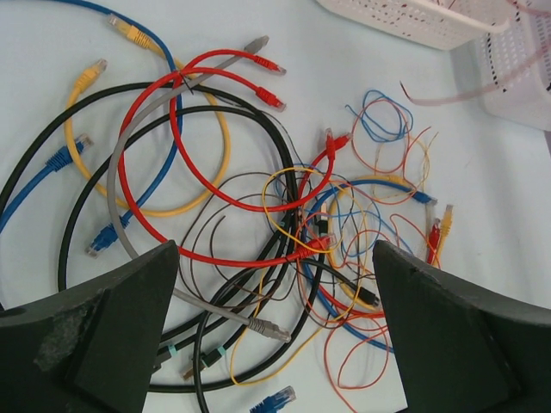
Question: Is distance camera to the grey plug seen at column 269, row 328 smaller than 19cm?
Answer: no

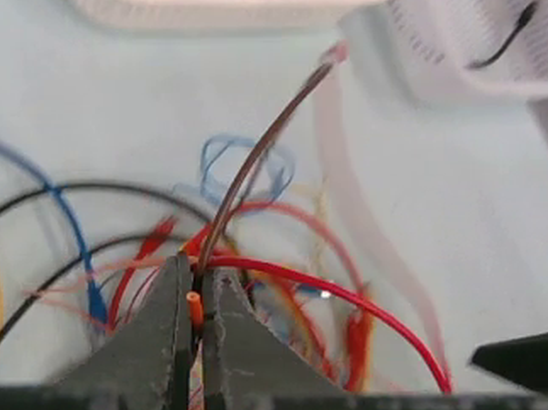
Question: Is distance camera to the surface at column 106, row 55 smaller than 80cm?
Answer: yes

